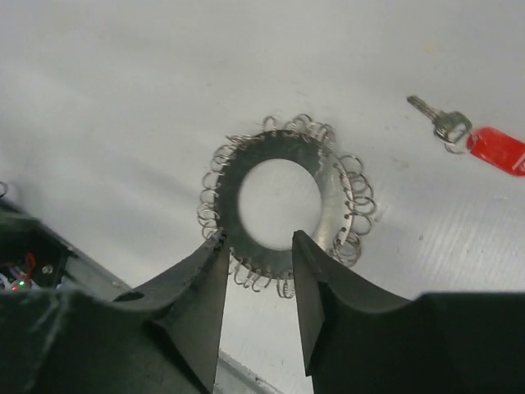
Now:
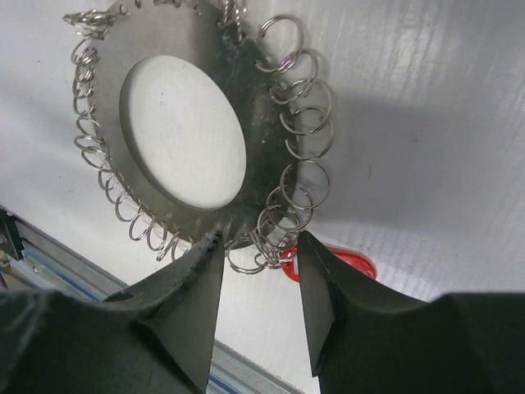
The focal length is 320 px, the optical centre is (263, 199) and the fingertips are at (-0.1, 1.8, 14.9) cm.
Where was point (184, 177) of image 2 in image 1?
[269, 229]
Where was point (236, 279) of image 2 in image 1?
[282, 304]
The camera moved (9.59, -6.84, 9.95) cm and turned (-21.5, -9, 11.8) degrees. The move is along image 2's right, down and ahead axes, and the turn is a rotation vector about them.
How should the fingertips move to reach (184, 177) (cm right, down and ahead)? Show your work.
In image 1: (269, 229)
Lens distortion: small
With the camera's turn undone = (269, 229) rotated by (21.5, 9, -11.8) degrees = (315, 99)
Parallax in x = 315 - 184 = 131 px
Pixels from centre = 315 - 263 = 52 px
Depth = (focal length · move right - pixels from centre · move ahead) / parallax = (320 · 9.59 - 52 · 9.95) / 131 = (3068.8 - 517.4) / 131 = 2551.4 / 131 = 19.5 cm
Right of the camera = (x - centre x) · depth / focal length = (184 - 263) · 19.5 / 320 = -4.8 cm
Down from the camera = (y - centre y) · depth / focal length = (177 - 199) · 19.5 / 320 = -1.3 cm
From the fingertips = (right, down, depth) - fingertips = (-4.8, -1.3, 19.5) - (-0.1, 1.8, 14.9) = (-4.7, -3.1, 4.6) cm
Between the fingers? no
